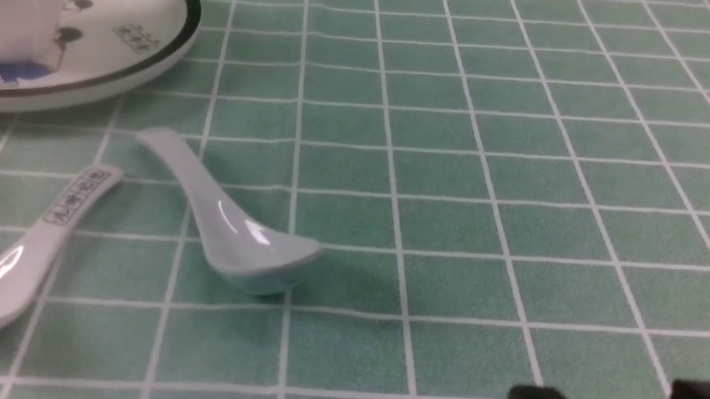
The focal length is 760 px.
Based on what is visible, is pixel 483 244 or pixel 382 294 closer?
pixel 382 294

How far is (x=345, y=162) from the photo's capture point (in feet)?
1.260

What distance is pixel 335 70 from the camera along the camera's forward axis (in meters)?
0.455

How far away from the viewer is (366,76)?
45.3 centimetres

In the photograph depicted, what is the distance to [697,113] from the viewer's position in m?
0.448

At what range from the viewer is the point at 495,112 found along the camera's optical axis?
432 mm

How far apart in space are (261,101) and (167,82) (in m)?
0.055

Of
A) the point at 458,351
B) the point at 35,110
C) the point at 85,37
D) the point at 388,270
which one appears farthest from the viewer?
the point at 85,37

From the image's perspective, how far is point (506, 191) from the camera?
0.376 metres

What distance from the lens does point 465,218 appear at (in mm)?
357

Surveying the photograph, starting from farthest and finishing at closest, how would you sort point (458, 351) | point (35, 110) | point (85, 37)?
1. point (85, 37)
2. point (35, 110)
3. point (458, 351)

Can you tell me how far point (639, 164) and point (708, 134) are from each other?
0.193 ft

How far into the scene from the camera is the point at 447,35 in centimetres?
50.2

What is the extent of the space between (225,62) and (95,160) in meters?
0.115

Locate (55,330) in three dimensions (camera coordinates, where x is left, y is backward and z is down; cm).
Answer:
(11.4, -28.4, 5.0)

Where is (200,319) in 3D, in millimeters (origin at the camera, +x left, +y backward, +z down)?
(61, -294, 47)

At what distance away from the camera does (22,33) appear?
40.8 cm

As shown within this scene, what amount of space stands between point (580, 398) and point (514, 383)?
25mm

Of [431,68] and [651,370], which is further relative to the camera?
[431,68]

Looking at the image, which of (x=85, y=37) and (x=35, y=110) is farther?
(x=85, y=37)

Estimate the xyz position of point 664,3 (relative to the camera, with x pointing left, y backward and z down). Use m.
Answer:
(-0.224, -0.565, -0.141)

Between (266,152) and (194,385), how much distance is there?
14.8 cm

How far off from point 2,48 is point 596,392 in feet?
1.126
